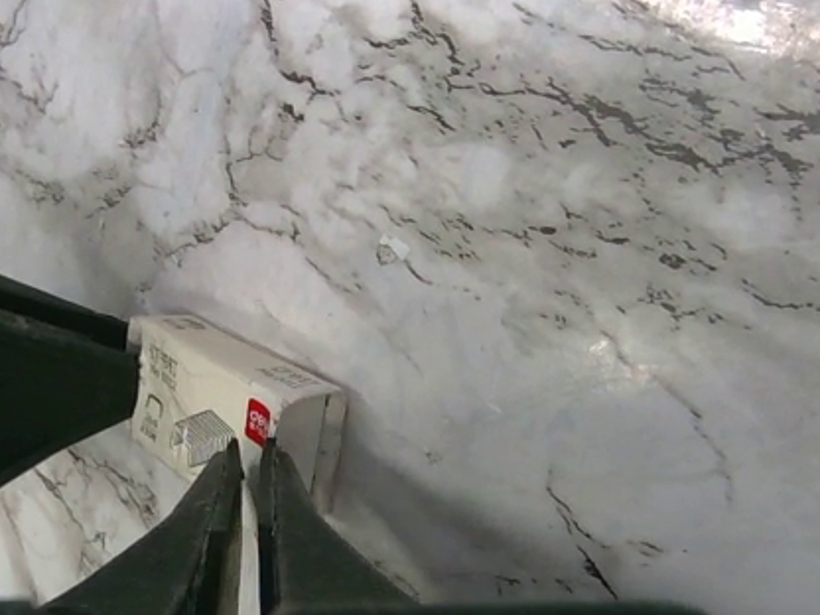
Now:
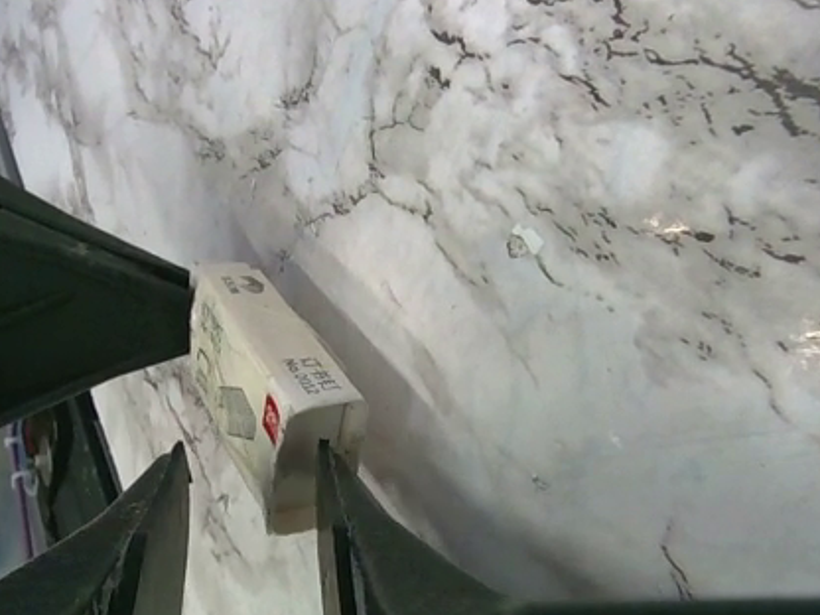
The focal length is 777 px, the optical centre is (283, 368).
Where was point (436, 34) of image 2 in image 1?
[285, 74]
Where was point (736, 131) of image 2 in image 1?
[562, 144]
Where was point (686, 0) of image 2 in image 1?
[509, 44]
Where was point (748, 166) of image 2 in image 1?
[575, 171]
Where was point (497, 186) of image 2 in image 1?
[361, 204]
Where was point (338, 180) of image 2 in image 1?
[197, 211]
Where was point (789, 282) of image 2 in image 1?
[619, 259]
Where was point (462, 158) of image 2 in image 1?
[323, 182]
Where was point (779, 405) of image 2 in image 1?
[624, 355]
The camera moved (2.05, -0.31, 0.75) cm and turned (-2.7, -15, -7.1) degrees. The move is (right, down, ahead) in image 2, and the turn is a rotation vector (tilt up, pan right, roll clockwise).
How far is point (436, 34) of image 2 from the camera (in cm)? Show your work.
In image 1: (285, 74)
Lens distortion: small
Corrected for the turn = (285, 74) rotated by (2.7, 15, 7.1) degrees = (537, 33)
Disparity in x = 537 - 436 = 101 px
Pixels from centre = 537 - 283 = 254 px
Depth = (focal length × move right - pixels from centre × move ahead) / disparity = (777 × 2.05 - 254 × 0.75) / 101 = (1592.85 - 190.5) / 101 = 1402.35 / 101 = 13.9 cm
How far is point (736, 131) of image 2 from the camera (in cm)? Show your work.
In image 1: (562, 144)
Lens distortion: small
Corrected for the turn = (562, 144) rotated by (2.7, 15, 7.1) degrees = (863, 123)
Disparity in x = 863 - 736 = 127 px
Pixels from centre = 863 - 283 = 580 px
Depth = (focal length × move right - pixels from centre × move ahead) / disparity = (777 × 2.05 - 580 × 0.75) / 127 = (1592.85 - 435) / 127 = 1157.85 / 127 = 9.1 cm
